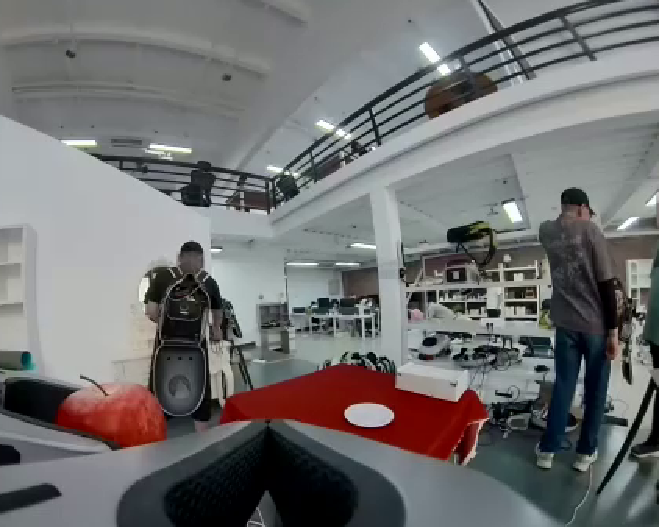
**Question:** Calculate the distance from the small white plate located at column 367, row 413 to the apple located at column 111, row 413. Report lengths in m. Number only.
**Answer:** 0.75

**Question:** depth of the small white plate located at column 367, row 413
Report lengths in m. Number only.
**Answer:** 0.67

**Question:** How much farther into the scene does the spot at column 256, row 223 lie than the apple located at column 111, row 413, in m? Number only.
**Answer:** 4.33

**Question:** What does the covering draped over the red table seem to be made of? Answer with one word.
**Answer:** Fabric

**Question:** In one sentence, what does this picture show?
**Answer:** It shows a workshop-like room with a red-covered table in the middle, people standing around it, and a red apple near the gray equipment in the foreground.

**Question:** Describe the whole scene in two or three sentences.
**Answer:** This is a large, bright indoor workspace with white walls, a mezzanine with dark railings, and shelves and desks in the background. A table with a red cloth holds a white plate and a white box, and a red apple sits at the lower left near the gray equipment in the foreground. People wearing dark caps stand on either side of the room, with cables and gear on the floor at the right.

